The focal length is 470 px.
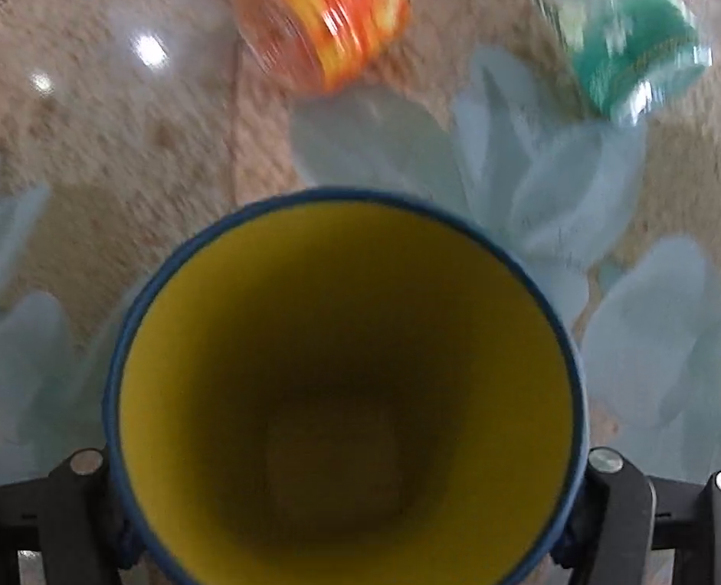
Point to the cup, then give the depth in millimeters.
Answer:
[342,413], 169 millimeters

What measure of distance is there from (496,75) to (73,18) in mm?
281

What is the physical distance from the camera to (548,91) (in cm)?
20.1

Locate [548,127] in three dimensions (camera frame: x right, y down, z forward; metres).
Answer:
(0.089, -0.075, 0.198)

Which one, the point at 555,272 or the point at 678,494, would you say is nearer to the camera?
the point at 678,494

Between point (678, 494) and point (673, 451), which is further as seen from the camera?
point (673, 451)

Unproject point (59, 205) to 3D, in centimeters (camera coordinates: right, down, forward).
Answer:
(-16.5, -4.4, 21.7)

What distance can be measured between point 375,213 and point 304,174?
13.5 cm

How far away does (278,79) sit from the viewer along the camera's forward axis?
0.664ft

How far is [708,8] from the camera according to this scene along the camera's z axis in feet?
0.653

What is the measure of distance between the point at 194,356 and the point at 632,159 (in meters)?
0.208

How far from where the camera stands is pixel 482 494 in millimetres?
91

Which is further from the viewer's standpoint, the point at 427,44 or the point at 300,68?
the point at 427,44

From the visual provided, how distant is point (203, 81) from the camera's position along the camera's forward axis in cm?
21.8

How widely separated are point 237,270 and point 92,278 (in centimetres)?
16.8

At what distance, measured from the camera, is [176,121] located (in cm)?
21.6

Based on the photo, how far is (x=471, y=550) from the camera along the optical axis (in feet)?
0.251

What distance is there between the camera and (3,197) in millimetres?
223
